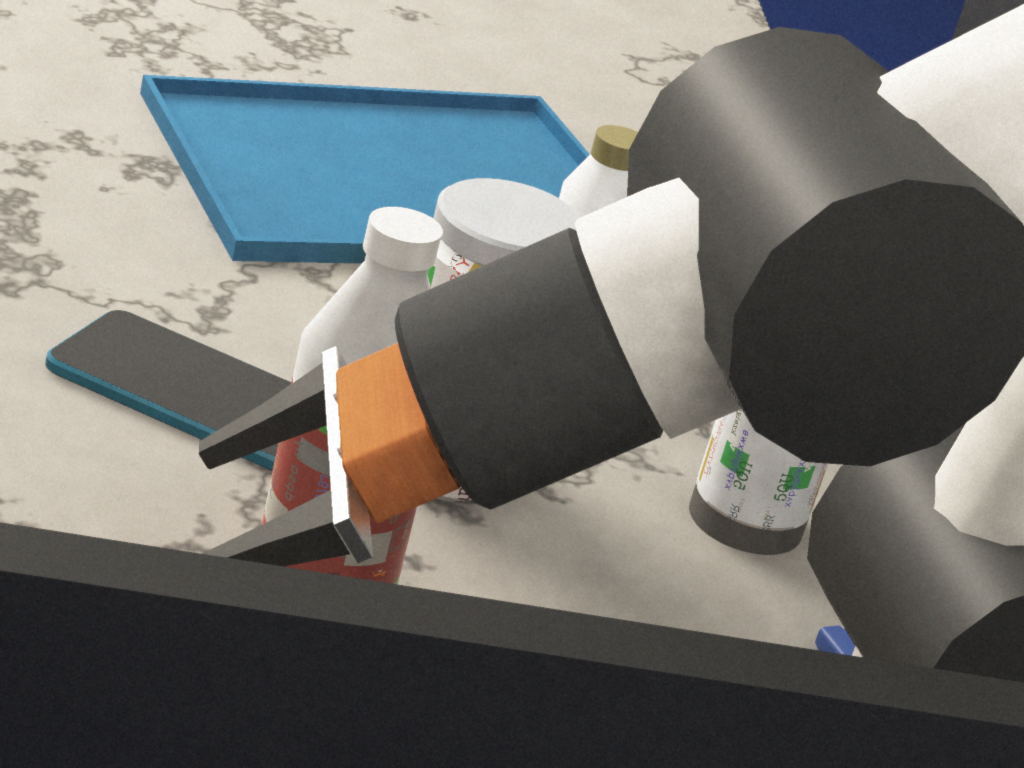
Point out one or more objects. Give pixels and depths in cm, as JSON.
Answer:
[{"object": "phone", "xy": [165, 375], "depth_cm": 116.6}]

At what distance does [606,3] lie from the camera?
5.915 feet

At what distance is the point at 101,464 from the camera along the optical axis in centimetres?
110.0

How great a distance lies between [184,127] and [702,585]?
491 mm

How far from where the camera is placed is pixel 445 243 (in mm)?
1086

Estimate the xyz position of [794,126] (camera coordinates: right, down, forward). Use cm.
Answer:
(8.6, -7.9, 71.4)

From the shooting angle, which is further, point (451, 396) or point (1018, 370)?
point (1018, 370)

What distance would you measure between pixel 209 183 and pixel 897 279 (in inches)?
28.34

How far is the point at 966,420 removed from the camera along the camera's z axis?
733 millimetres

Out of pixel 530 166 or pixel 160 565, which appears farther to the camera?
pixel 530 166

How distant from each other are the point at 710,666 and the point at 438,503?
1.804ft

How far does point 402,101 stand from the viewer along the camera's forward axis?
5.037ft

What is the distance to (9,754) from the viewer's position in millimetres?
590

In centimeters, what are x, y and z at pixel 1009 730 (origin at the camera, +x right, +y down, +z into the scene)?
(12.8, 8.9, 60.4)

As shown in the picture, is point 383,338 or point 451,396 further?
point 383,338

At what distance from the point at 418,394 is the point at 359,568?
268 mm

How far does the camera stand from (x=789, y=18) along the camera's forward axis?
4322 mm

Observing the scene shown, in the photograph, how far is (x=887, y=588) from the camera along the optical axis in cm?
86.0
